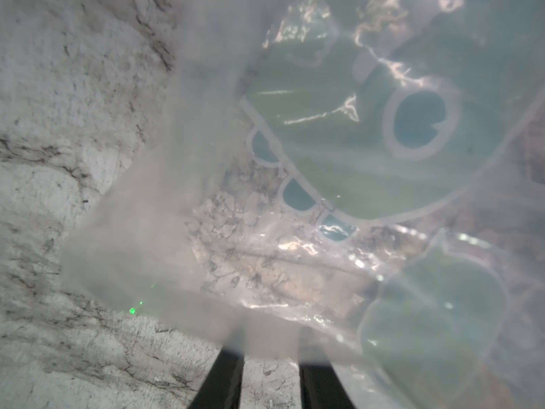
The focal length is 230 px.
**What's the depth of the surface at (485,215) in this frame? Measure in cm. Return JSON.**
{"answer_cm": 14}

**Looking at this photo, would you say the surface at (264,153) is nearer to the camera than the surface at (264,295)? Return JSON.**
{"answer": true}

**how far away is the surface at (264,153) from the surface at (237,83)
Measure in cm. Return JSON.**
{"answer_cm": 4}

**In three-dimensional space, how far apart are the surface at (485,215) and the surface at (0,362)? Measure in cm. Return JSON.**
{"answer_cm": 35}

**How far off is the surface at (237,83) from whoever took this picture? Measure in cm. Return JSON.**
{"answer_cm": 12}

**Tell me how far into the scene the surface at (0,362) sits, measured from the camera. Measure in cm. Return JSON.**
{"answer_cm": 17}

**Now find how far the surface at (264,295) is from the surface at (100,146). Measure in cm. Return JSON.**
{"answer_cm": 13}

**Give me the range from the camera to the surface at (270,125). Measure in cm. Return JSON.**
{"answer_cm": 13}

